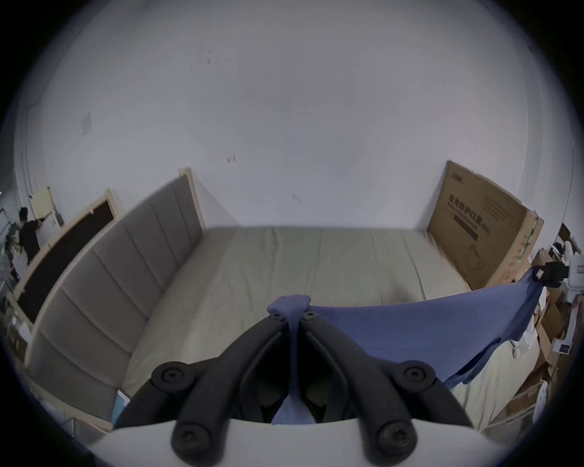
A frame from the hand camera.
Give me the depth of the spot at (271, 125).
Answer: 27.6 inches.
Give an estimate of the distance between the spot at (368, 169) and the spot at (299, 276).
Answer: 25.0 inches.
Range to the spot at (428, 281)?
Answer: 24.3 inches.
